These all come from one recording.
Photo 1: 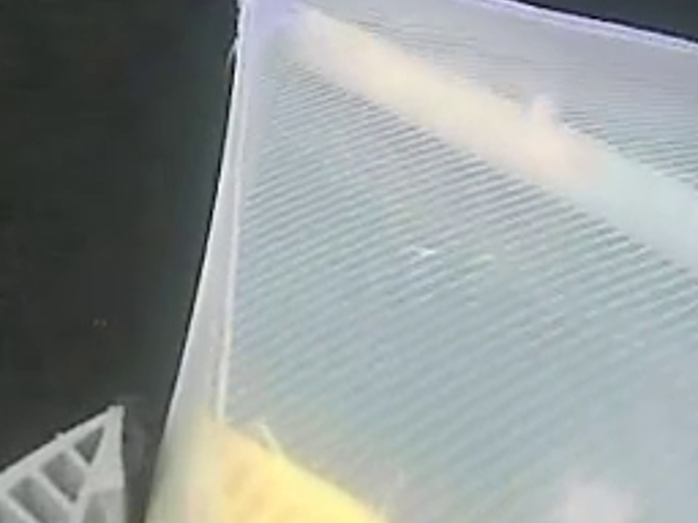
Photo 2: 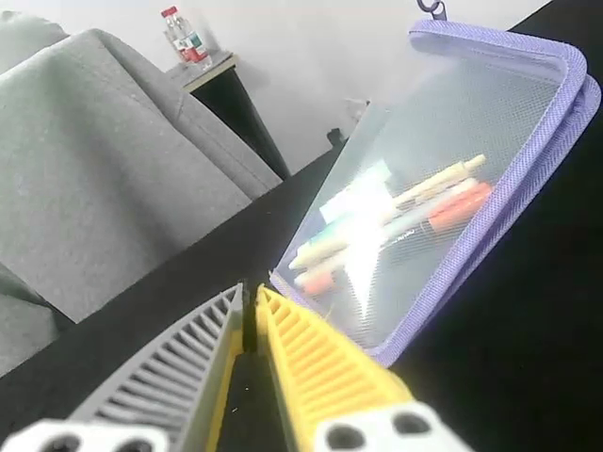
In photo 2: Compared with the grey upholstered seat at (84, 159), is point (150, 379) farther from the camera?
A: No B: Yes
A
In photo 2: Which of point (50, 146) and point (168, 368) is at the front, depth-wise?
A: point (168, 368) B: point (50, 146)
A
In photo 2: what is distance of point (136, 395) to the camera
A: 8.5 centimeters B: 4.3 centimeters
A
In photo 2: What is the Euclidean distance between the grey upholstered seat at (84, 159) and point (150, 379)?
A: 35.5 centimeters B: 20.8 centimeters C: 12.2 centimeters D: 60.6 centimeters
D
